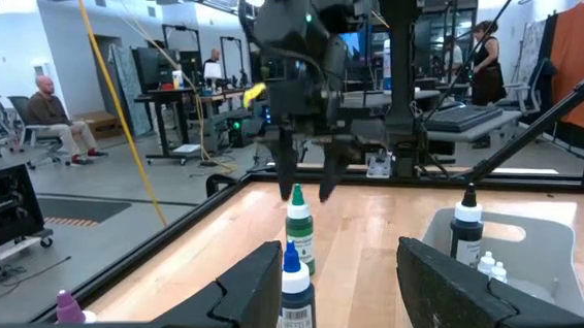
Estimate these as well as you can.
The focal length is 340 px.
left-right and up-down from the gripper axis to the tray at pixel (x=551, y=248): 0.261 meters right and 0.131 meters down.
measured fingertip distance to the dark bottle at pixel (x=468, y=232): 0.264 meters.
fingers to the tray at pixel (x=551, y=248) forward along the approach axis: 0.226 meters.
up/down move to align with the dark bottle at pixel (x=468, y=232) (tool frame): 0.096 meters down.
